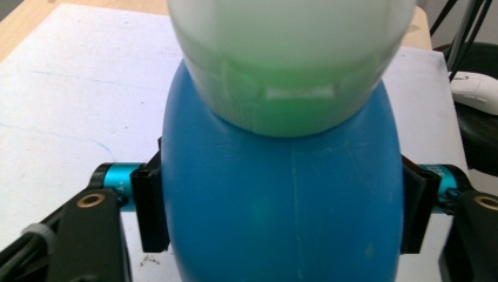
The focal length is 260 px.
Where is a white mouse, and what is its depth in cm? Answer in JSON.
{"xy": [475, 86], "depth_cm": 41.4}
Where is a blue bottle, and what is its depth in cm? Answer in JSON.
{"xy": [284, 205], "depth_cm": 6.3}
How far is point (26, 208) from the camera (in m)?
0.212
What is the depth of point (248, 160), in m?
0.067
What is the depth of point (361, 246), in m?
0.064
